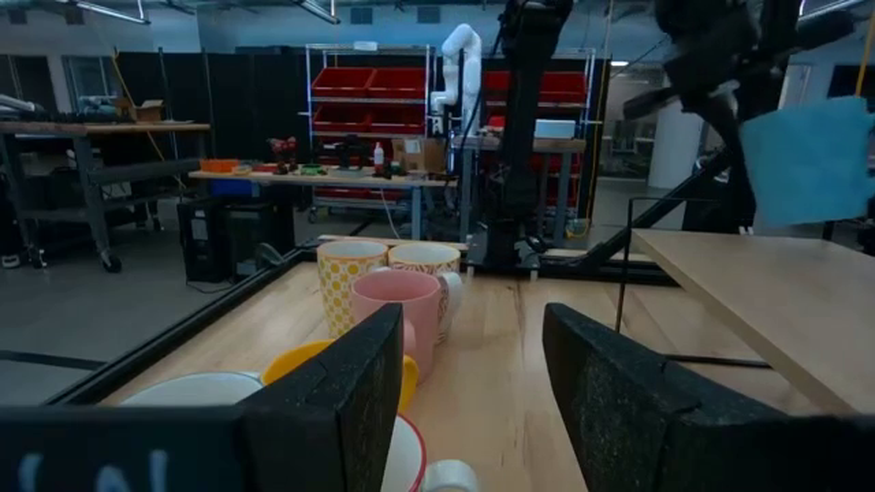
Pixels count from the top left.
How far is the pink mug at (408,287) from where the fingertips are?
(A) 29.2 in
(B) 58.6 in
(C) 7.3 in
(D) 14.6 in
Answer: (D) 14.6 in
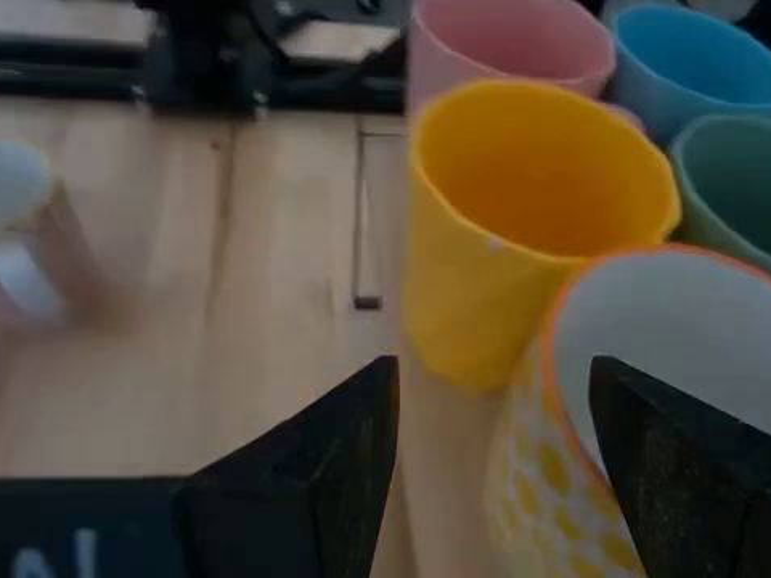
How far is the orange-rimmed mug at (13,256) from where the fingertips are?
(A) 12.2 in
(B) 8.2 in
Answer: (A) 12.2 in
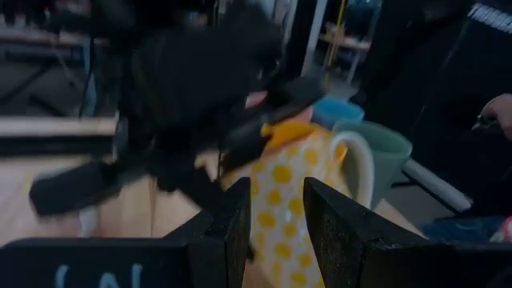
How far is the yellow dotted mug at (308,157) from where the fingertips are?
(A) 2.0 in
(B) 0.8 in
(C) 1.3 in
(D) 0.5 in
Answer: (A) 2.0 in
